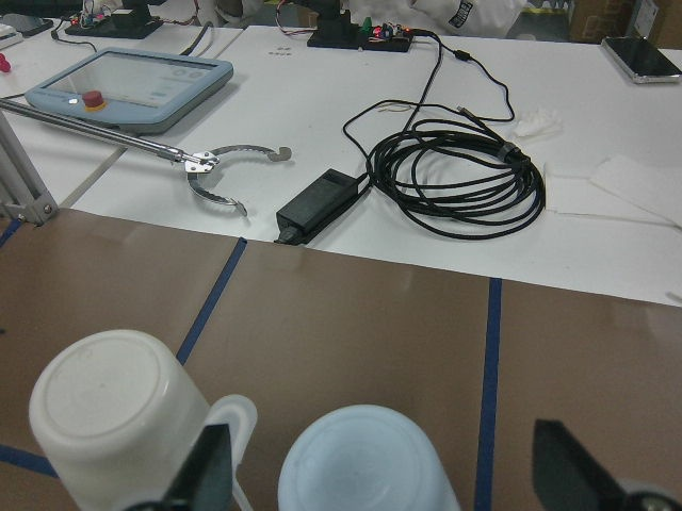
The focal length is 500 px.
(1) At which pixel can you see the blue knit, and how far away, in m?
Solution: I can't see the blue knit here.
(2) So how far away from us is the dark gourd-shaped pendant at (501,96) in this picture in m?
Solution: I can't answer that: there isn't a dark gourd-shaped pendant in the photo.
